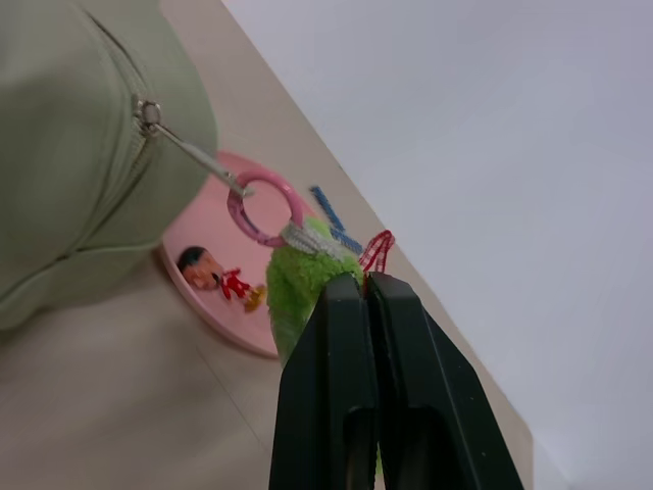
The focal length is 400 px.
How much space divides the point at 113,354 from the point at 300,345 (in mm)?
197

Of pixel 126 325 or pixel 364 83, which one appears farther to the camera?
pixel 364 83

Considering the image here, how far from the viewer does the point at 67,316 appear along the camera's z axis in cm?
21.8

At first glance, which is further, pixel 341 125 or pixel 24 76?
pixel 341 125

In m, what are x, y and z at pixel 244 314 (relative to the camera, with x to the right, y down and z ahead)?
(-0.058, 0.053, 0.304)

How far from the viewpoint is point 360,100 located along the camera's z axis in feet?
1.951

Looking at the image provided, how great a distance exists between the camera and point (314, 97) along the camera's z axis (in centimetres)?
61.8

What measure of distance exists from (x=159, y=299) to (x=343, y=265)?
0.203 m

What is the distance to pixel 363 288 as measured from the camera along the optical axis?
3.70 inches

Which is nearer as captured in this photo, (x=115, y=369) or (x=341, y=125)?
(x=115, y=369)

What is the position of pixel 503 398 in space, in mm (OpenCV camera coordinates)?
(284, 239, 620)

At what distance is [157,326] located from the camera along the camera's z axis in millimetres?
256

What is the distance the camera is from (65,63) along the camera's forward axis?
4.55 inches

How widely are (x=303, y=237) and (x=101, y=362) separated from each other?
6.78 inches

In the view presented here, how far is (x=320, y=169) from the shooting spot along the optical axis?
23.32 inches

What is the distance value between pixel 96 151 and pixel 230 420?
0.193 m

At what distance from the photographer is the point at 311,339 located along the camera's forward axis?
7.3 centimetres
